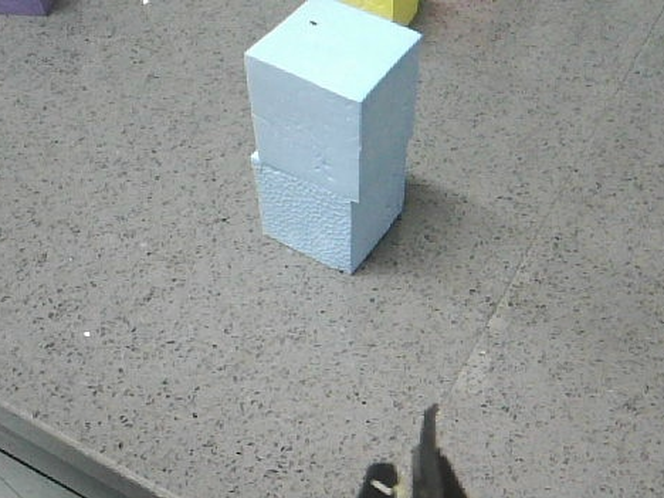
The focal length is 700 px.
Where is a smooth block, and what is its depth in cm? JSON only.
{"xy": [334, 71], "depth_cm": 30.5}
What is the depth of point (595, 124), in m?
0.482
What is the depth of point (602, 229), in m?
0.425
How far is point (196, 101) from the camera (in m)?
0.470
